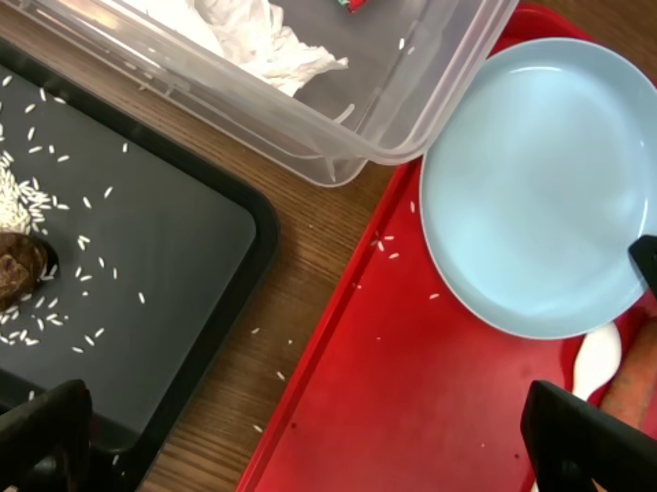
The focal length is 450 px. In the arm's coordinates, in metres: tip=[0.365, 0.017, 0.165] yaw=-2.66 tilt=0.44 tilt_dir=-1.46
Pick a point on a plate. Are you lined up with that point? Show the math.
Plate: at (552, 185)
Spot straight below the gripper: (261, 289)
Offset right in the picture ≈ 0.190 m
Offset up in the picture ≈ 0.066 m
Picture right, in the arm's axes = (cos(yaw), sin(yaw)) = (cos(-2.66), sin(-2.66)) = (-0.886, -0.463)
Picture up, in the arm's axes = (-sin(yaw), cos(yaw)) = (0.463, -0.886)
Move = offset right × picture right + offset up × picture up = 0.190 × (-0.886, -0.463) + 0.066 × (0.463, -0.886) = (-0.138, -0.146) m
Goal = tip + move = (0.365, 0.017) + (-0.138, -0.146) = (0.227, -0.129) m
Distance to move = √((-0.138)² + (-0.146)²) = 0.201 m
Lined up (within 0.02 m)? 0.201 ≥ 0.02, so no
